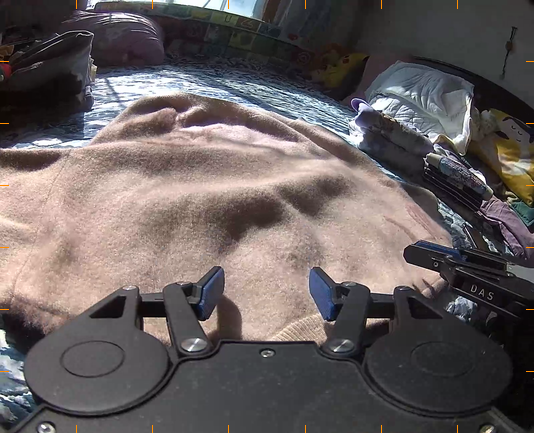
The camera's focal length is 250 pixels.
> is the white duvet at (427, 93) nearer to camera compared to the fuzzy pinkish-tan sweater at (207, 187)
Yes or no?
no
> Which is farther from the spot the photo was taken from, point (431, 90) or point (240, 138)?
point (431, 90)
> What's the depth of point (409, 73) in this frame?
35.3 inches
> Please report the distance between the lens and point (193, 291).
4.1 inches
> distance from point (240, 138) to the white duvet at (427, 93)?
36.0 inches
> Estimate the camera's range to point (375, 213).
12.3 inches
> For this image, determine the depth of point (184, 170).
10.1 inches
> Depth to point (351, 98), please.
54.9 inches
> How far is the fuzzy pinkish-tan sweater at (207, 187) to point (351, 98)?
58.1 inches
